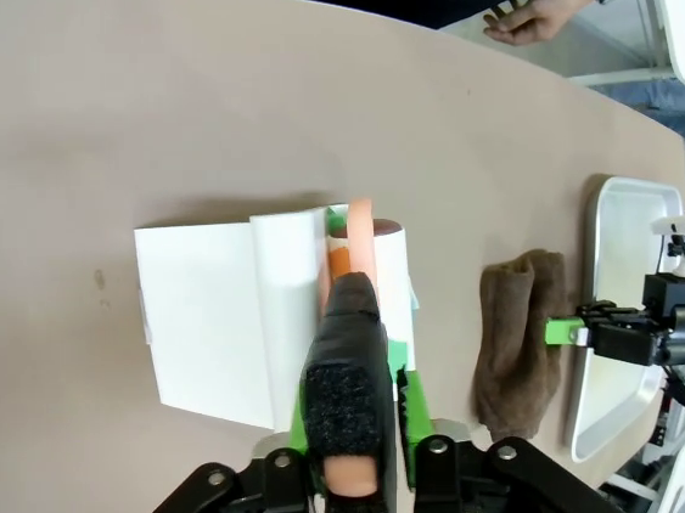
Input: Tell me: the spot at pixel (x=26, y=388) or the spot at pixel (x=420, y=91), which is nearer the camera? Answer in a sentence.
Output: The nearer one is the spot at pixel (x=26, y=388).
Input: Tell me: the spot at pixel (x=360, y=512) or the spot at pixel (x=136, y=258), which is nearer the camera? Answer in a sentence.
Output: The nearer one is the spot at pixel (x=360, y=512).
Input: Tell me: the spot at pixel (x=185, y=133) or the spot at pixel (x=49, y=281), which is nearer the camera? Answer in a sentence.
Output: The nearer one is the spot at pixel (x=49, y=281).
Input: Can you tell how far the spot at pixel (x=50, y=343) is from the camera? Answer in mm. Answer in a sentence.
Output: It's roughly 202 mm from the lens.
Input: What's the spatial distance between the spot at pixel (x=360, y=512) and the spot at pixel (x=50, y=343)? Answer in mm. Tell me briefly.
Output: 196 mm
